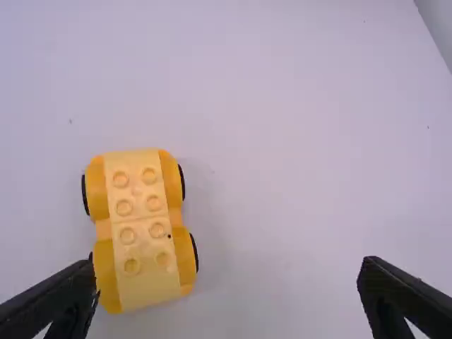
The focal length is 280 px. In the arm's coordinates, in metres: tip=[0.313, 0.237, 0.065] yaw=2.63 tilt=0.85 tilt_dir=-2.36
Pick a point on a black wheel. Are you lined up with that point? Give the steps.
Black wheel: pixel (83, 187)
Going straight down, the gripper lands at: (191, 274)
Error right in the image ≈ -0.065 m
Error up in the image ≈ 0.049 m
Image right, in the arm's axes = (cos(yaw), sin(yaw)) = (cos(2.63), sin(2.63)) = (-0.872, 0.490)
Image up, in the arm's axes = (-sin(yaw), cos(yaw)) = (-0.490, -0.872)
Move = error right · image right + error up · image up = -0.065 · (-0.872, 0.490) + 0.049 · (-0.490, -0.872) = (0.033, -0.075) m
Target = tip + move = (0.313, 0.237) + (0.033, -0.075) = (0.346, 0.162) m
Length of the move = √(0.033² + (-0.075)²) = 0.082 m
Lined up (within 0.02 m)? 0.082 ≥ 0.02, so no
